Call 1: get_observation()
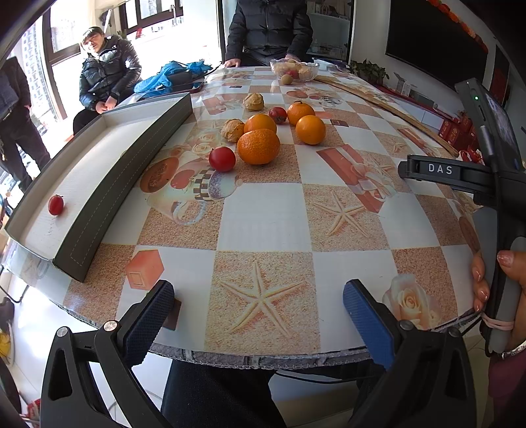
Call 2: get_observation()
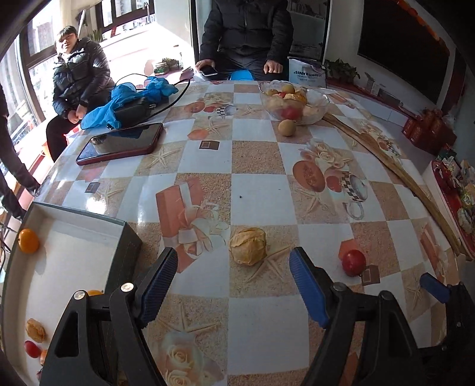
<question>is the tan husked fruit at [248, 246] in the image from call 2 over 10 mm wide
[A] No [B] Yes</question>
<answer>[B] Yes</answer>
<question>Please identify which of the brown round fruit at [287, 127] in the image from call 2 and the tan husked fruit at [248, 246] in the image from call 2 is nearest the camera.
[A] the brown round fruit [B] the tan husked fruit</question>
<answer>[B] the tan husked fruit</answer>
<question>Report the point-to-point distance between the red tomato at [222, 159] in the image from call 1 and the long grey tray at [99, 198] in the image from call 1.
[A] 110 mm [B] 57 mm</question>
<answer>[A] 110 mm</answer>
